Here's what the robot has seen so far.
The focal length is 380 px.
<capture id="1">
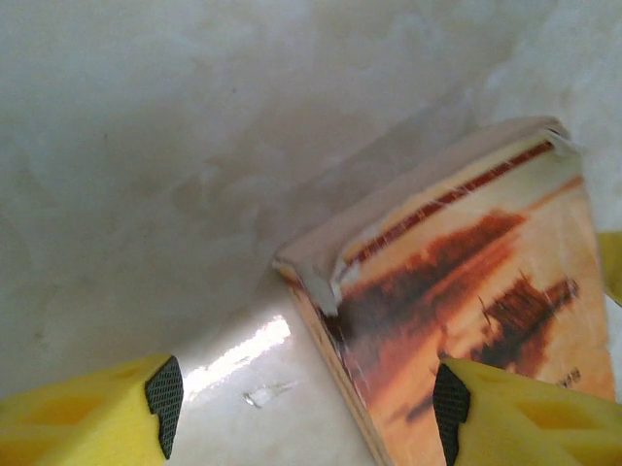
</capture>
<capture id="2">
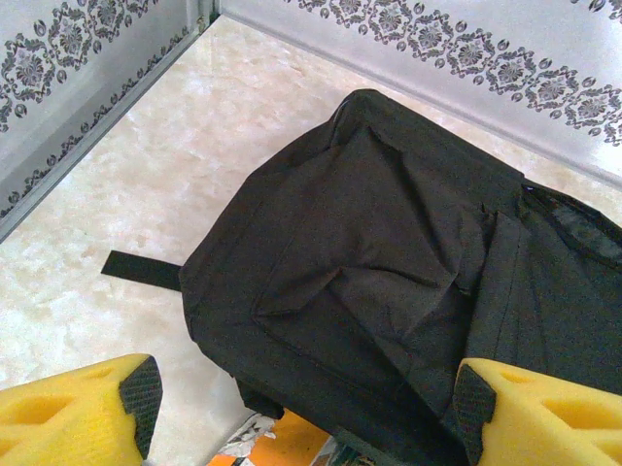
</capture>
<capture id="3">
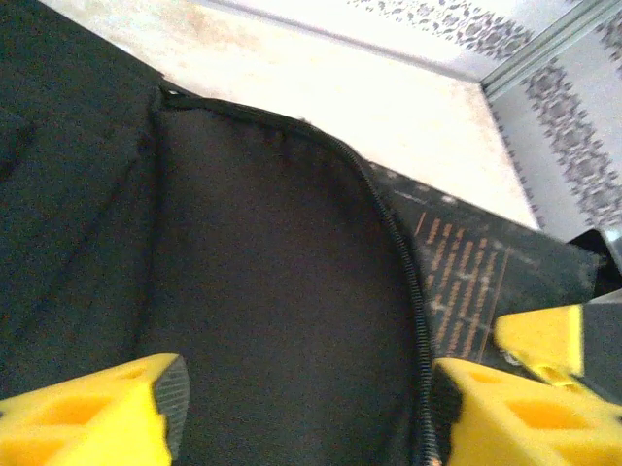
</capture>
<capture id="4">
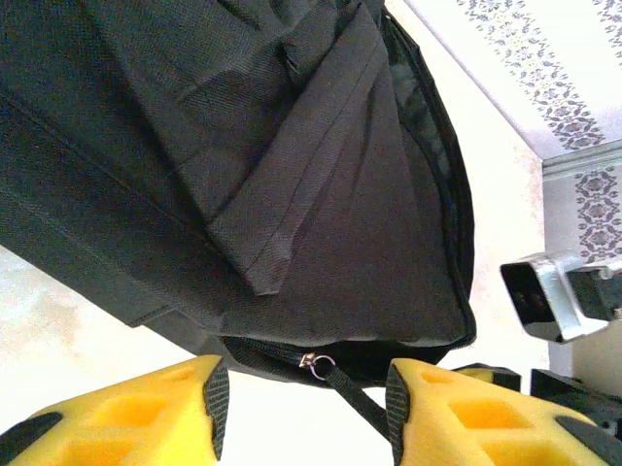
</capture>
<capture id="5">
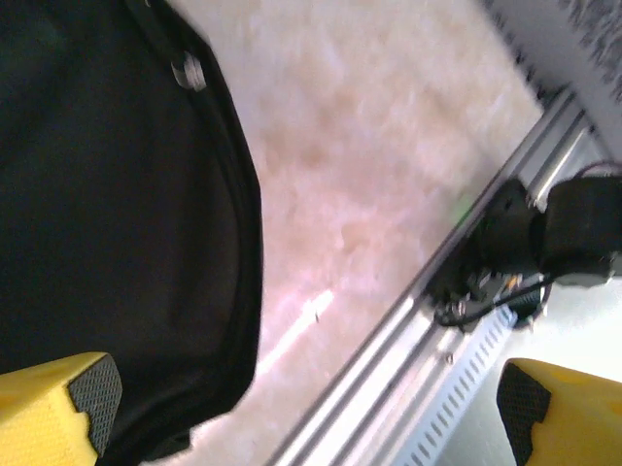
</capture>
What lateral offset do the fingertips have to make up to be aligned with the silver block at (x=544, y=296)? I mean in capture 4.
4.5 inches to the right

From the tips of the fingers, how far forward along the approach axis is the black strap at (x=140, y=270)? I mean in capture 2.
9.7 inches

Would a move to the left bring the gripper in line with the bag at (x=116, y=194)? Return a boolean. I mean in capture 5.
true

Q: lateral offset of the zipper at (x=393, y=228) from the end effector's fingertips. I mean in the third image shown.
1.8 inches to the right

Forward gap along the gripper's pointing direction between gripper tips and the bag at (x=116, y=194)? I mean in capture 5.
6.2 inches

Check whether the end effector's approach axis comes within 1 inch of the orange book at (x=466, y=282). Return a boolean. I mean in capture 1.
false

